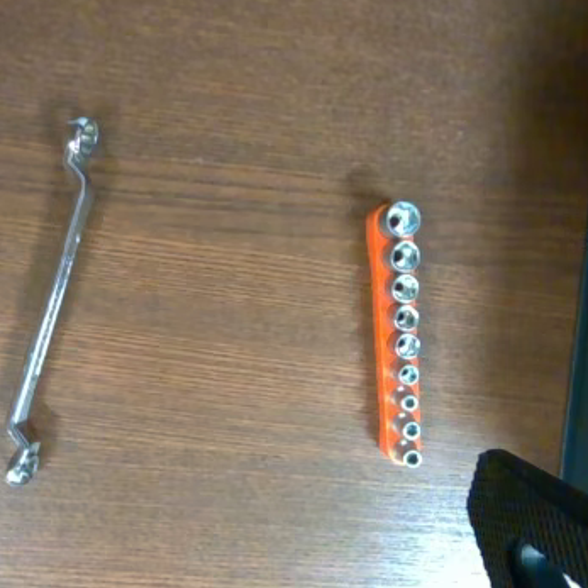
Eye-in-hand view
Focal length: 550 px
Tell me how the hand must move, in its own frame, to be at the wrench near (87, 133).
Left 5.6 centimetres, up 2.7 centimetres and forward 17.7 centimetres.
